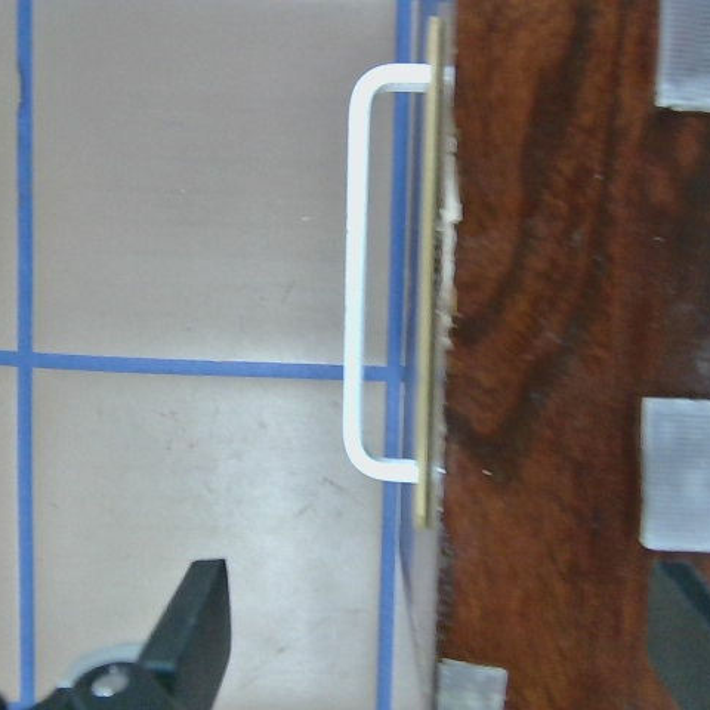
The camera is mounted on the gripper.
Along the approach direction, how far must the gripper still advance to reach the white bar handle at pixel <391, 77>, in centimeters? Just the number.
14
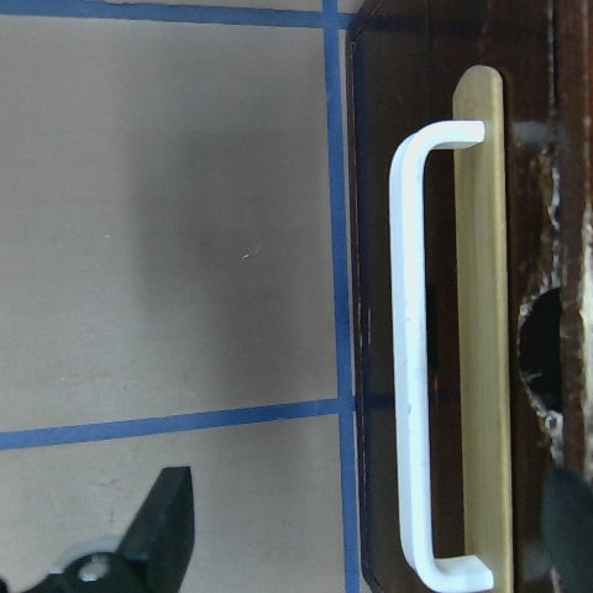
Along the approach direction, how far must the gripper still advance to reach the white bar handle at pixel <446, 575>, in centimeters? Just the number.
4
